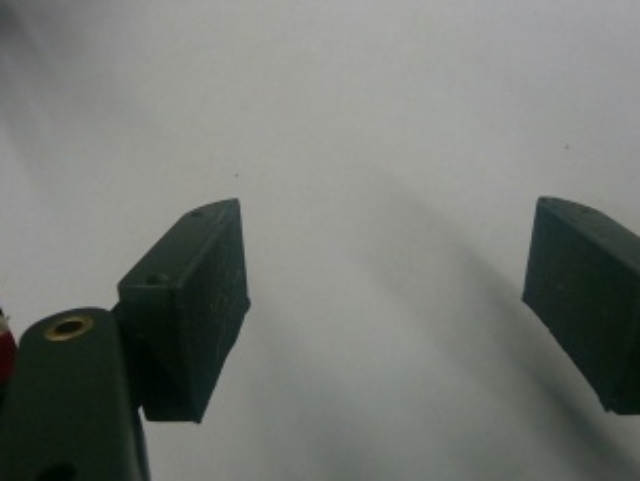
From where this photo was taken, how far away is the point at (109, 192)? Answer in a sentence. By my estimate, the point at (109, 192) is 8.2 inches from the camera.
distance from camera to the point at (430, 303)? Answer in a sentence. The point at (430, 303) lies at roughly 5.3 inches from the camera.
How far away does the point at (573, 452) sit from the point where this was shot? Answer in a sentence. Looking through the camera, the point at (573, 452) is about 4.2 inches away.
